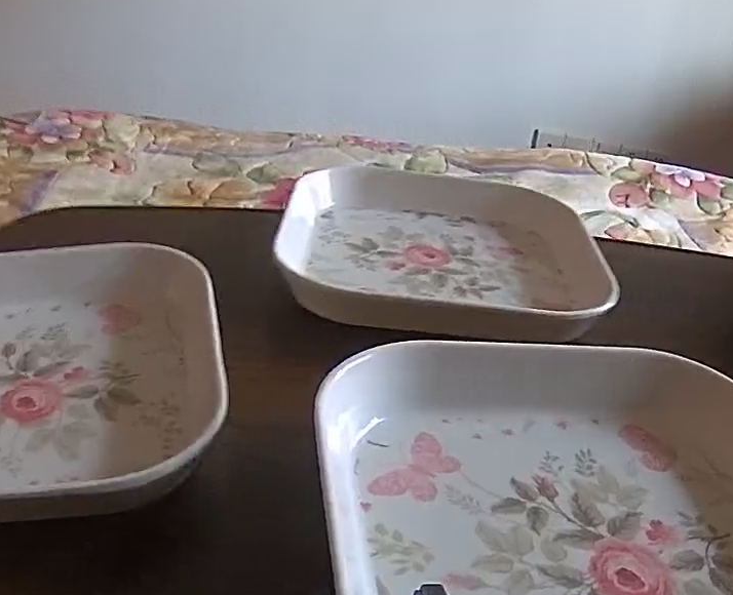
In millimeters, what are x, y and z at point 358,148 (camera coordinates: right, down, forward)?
(-13, -255, 1286)

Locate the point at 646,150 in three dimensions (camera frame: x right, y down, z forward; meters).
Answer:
(0.792, -0.444, 2.078)

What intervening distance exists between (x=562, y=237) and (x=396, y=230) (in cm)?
8.3

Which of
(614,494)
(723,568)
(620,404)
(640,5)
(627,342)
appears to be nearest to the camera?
(723,568)

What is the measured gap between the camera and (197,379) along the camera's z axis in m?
0.248

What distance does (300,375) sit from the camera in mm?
270

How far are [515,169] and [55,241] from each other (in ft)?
3.324

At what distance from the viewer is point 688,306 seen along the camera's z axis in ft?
1.152

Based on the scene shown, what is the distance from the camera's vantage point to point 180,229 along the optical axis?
371mm

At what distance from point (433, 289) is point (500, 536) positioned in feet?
0.534

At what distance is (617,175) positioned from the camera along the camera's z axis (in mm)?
1283

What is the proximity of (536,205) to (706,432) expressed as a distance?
0.202 m

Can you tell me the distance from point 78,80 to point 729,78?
178.8cm

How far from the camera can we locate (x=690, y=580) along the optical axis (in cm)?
17.4

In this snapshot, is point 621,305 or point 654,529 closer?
point 654,529

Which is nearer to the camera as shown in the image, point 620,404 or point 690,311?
point 620,404

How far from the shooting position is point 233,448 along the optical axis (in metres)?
0.234

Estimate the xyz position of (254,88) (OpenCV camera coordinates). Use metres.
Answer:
(-0.294, -0.559, 1.968)

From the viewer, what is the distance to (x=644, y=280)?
1.212 feet

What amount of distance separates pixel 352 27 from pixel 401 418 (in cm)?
184.2

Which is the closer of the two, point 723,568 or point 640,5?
point 723,568

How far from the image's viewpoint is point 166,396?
250mm

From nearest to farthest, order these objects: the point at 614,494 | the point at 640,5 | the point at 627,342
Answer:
the point at 614,494, the point at 627,342, the point at 640,5
